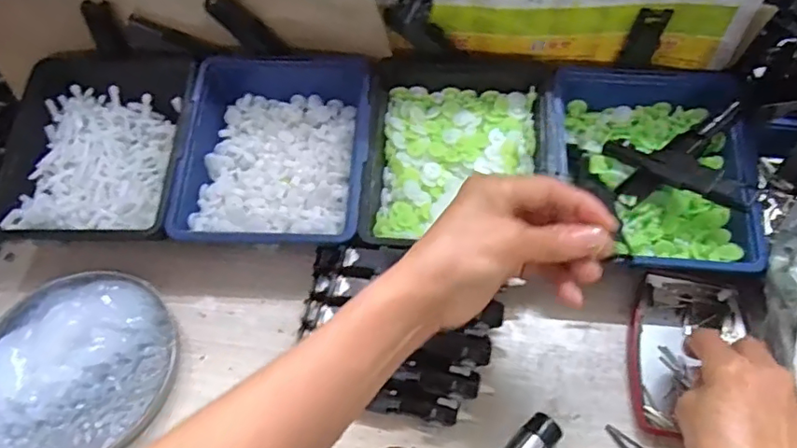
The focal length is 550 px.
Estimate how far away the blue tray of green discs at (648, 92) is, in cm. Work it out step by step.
Endpoints: (537, 157), (757, 157)
Physical size ≈ 17.3 cm
Apparent size = 757 - 537 = 220 px
Distance = focal length · physical size / apparent size = 550 · 17.3 / 220 = 43.2 cm
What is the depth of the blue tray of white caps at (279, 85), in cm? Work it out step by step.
Endpoints: (181, 148), (368, 148)
Physical size ≈ 15.3 cm
Apparent size = 368 - 181 = 187 px
Distance = focal length · physical size / apparent size = 550 · 15.3 / 187 = 45.0 cm
